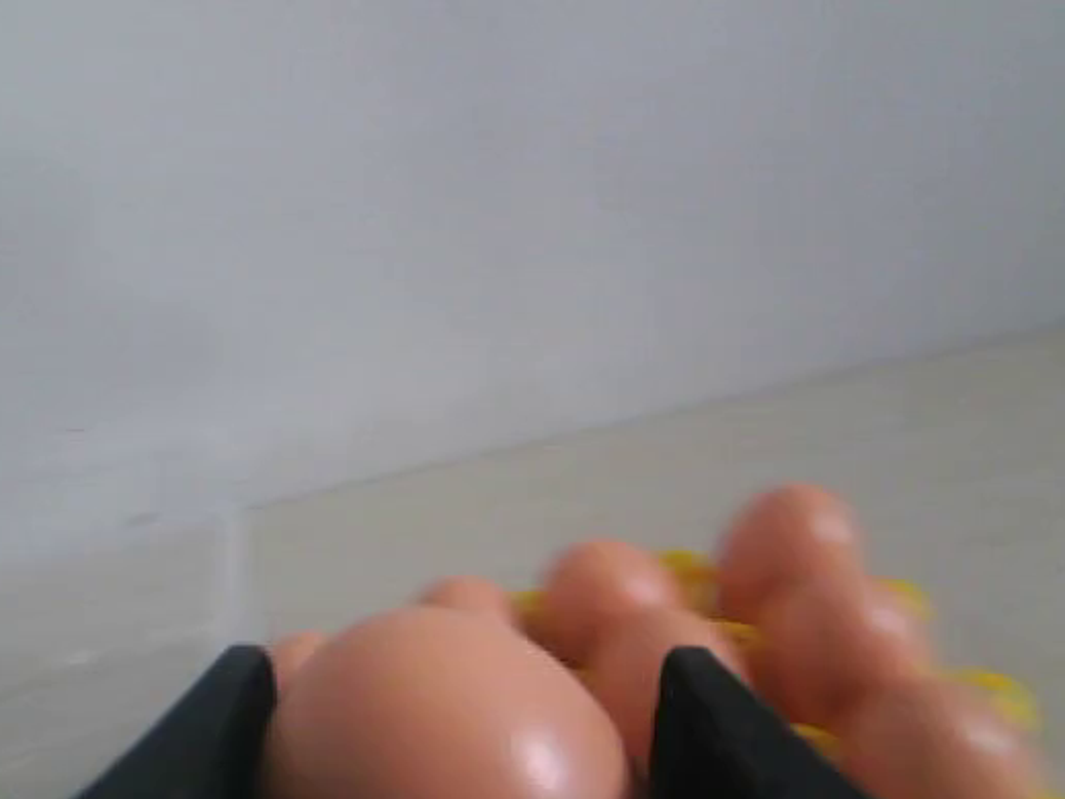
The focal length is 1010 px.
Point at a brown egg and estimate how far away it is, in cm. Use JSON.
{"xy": [795, 533], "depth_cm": 29.3}
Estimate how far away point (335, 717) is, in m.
0.096
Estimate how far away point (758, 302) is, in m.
0.499
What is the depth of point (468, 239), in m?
0.472
